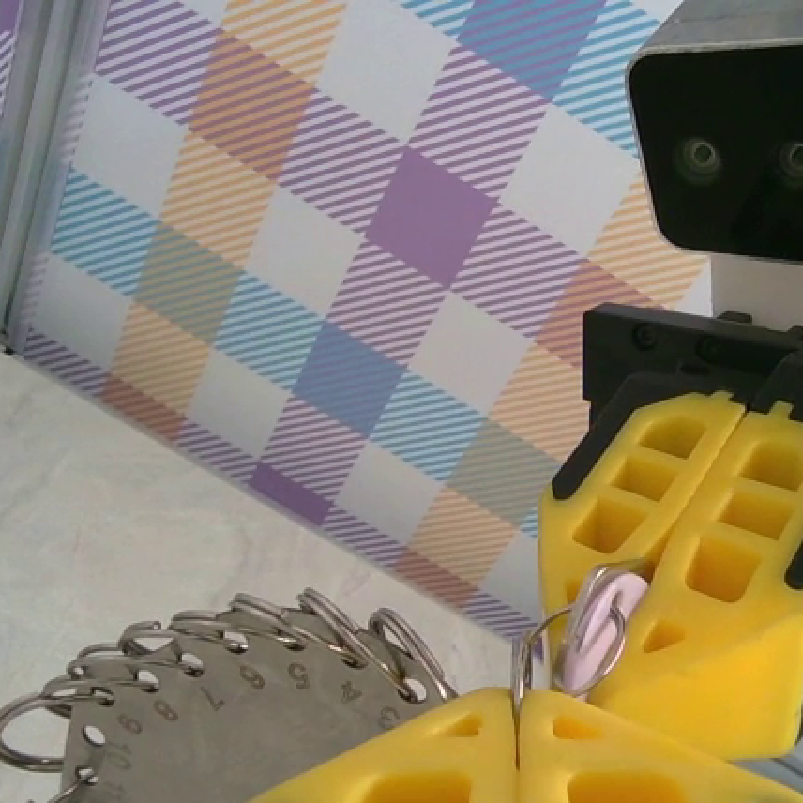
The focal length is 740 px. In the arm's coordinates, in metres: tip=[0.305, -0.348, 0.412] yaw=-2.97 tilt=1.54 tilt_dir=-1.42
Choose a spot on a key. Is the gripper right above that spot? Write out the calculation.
Key: at (597, 629)
Where the gripper would land: below the image
Error right in the image ≈ 0.009 m
Error up in the image ≈ 0.016 m
Image right, in the arm's axes = (cos(yaw), sin(yaw)) = (cos(-2.97), sin(-2.97)) = (-0.985, -0.171)
Image up, in the arm's axes = (-sin(yaw), cos(yaw)) = (0.171, -0.985)
Move = error right * image right + error up * image up = 0.009 * (-0.985, -0.171) + 0.016 * (0.171, -0.985) = (-0.006, -0.017) m
Target = tip + move = (0.305, -0.348) + (-0.006, -0.017) = (0.299, -0.365) m
Distance to move = sqrt((-0.006)^2 + (-0.017)^2) = 0.018 m
Lined up (within 0.02 m)? 0.018 < 0.02, so yes
